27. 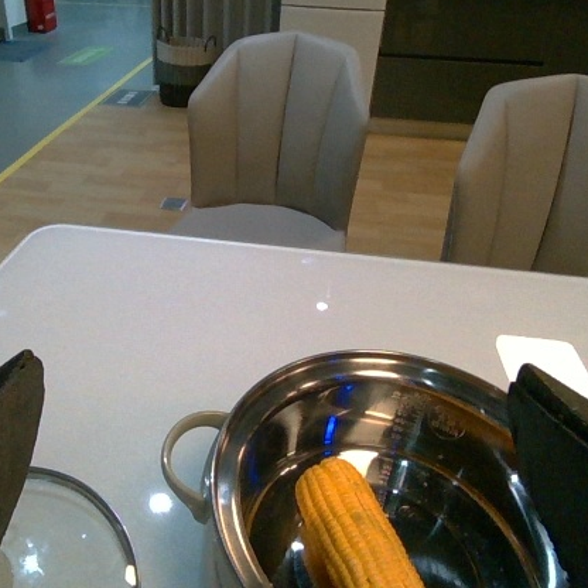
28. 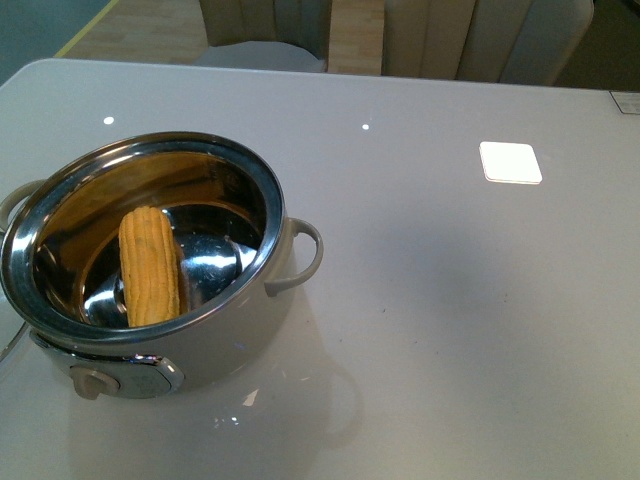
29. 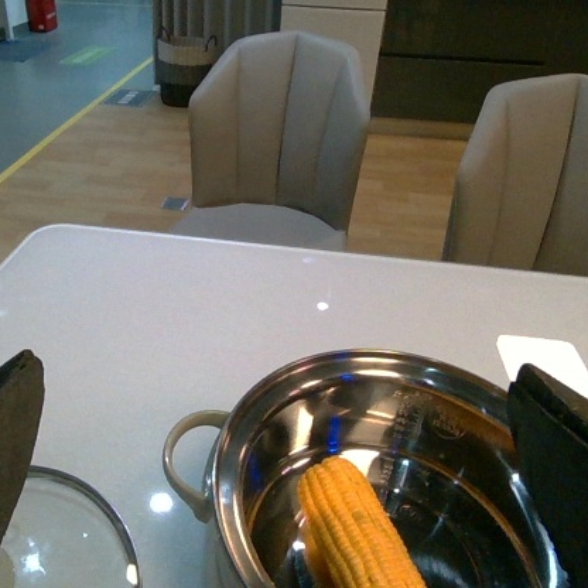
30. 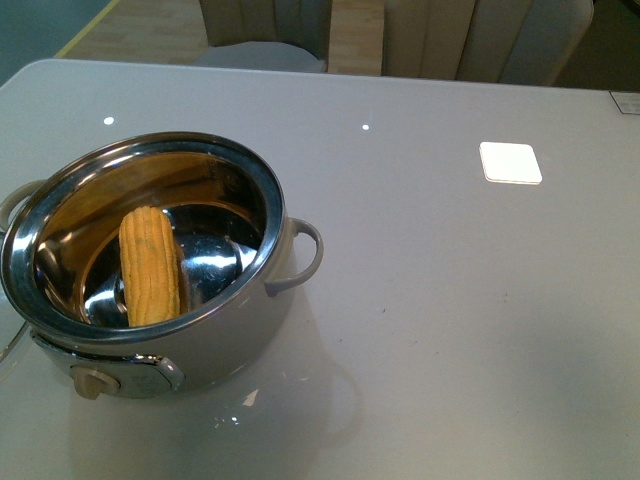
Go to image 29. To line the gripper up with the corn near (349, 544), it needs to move 6.5 centimeters right.
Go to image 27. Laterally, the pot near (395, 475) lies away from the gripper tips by 12.0 centimeters right.
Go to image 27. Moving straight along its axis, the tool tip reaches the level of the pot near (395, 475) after 20.4 centimeters.
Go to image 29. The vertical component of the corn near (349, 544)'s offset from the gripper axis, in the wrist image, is 23.7 centimeters down.
